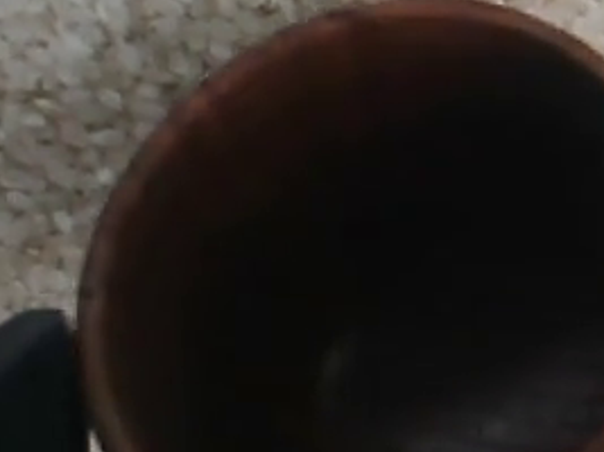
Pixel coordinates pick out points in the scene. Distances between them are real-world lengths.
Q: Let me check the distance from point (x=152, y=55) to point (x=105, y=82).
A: 8 millimetres.
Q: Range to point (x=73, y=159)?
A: 176 millimetres.
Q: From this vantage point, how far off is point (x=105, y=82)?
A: 175 millimetres.
